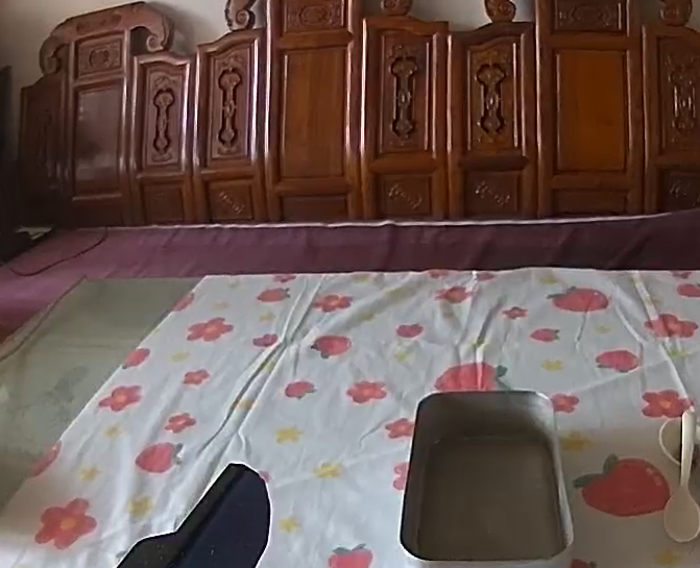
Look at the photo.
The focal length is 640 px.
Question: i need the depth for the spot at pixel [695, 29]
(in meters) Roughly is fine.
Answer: 1.37 m

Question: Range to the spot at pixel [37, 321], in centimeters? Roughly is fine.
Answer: 97 cm

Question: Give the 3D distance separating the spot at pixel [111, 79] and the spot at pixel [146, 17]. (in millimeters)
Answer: 214 mm

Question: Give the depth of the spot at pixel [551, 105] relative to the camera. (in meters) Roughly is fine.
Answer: 1.47 m

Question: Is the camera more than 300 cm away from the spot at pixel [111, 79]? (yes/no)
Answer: no

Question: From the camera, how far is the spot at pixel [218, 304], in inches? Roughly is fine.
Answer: 38 in

